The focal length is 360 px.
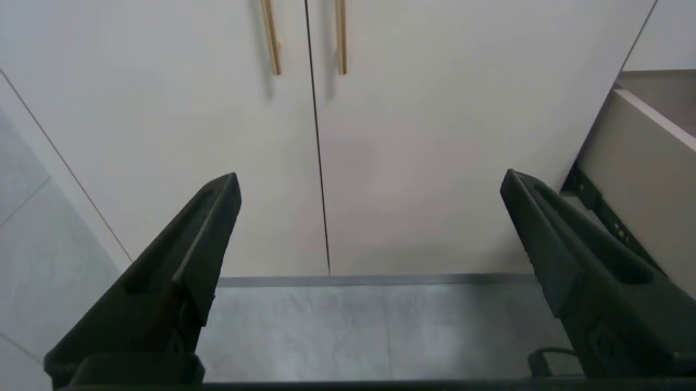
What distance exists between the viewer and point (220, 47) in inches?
17.06

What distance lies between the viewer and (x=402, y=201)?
0.636 metres

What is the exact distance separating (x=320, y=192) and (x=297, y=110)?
16.5 cm

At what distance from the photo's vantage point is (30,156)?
0.525 meters

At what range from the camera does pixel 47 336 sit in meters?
0.555

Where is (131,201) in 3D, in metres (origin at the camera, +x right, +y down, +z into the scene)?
(-0.380, 0.005, 0.608)

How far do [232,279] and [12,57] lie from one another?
60.3cm

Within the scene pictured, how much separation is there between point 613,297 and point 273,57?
0.424m

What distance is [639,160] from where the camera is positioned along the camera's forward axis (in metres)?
0.476

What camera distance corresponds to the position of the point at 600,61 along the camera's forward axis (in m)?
0.465

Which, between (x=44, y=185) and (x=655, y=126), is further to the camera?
(x=44, y=185)

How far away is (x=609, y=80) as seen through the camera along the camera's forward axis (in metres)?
0.485

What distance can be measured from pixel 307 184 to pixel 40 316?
469 mm

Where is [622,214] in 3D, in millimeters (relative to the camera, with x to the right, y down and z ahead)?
(404, 24, 512)

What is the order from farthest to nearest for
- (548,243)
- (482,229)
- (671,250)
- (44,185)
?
(482,229) → (44,185) → (671,250) → (548,243)

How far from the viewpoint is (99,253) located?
0.680 m

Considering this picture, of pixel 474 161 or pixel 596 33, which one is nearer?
pixel 596 33

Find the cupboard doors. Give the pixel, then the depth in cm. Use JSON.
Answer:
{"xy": [436, 129], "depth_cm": 53.1}
